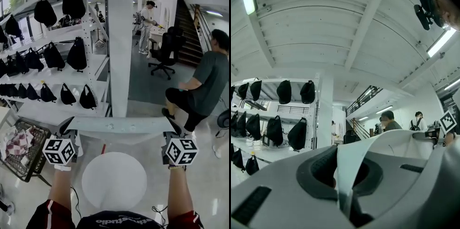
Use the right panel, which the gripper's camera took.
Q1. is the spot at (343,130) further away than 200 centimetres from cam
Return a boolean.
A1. true

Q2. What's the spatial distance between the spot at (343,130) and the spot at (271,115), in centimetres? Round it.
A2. 286 centimetres

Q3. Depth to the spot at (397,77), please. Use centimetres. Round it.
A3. 188 centimetres

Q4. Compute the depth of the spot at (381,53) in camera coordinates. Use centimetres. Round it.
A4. 120 centimetres

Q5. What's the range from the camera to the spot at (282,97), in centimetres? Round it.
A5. 51 centimetres

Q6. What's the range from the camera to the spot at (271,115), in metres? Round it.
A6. 0.44 metres

